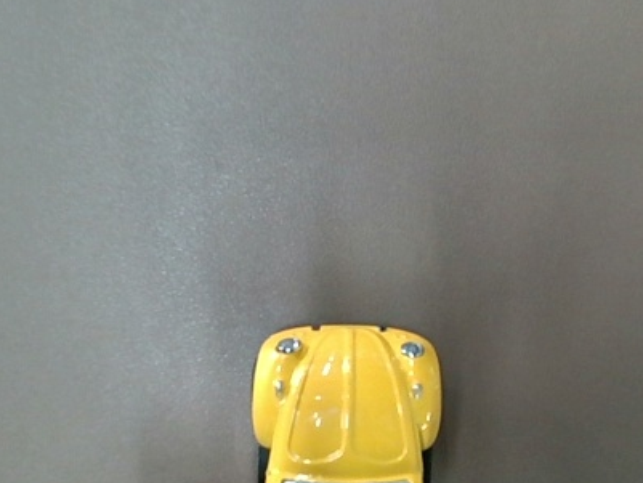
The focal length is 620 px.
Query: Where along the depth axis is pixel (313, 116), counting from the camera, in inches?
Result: 6.5 in
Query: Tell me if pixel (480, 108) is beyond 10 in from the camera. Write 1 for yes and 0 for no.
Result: 0
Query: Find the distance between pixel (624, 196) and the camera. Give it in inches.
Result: 6.3 in
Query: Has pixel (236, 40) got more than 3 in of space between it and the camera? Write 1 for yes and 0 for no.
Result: 1
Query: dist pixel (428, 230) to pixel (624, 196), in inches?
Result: 2.1 in
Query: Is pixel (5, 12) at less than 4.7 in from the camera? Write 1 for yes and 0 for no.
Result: 0
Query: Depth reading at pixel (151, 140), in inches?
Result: 6.5 in
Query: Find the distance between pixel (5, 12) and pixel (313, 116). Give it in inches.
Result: 3.2 in
